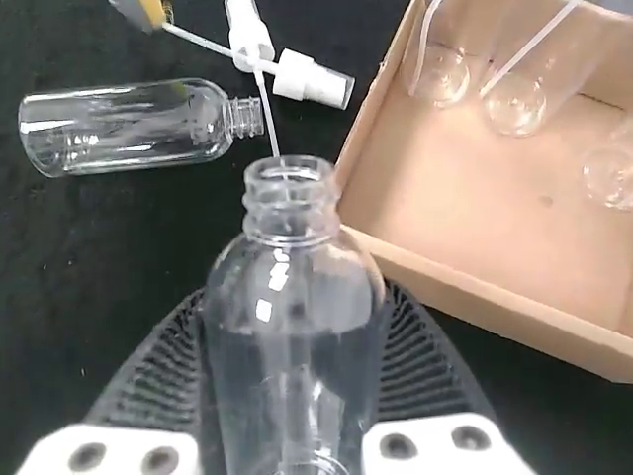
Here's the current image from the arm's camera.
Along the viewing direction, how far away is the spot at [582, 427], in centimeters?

20.3

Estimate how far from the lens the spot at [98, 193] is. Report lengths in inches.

9.3

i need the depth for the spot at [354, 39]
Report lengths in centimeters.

26.1

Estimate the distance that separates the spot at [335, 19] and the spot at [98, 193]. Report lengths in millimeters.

166

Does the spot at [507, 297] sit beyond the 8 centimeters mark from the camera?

yes

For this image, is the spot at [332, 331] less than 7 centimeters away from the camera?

no

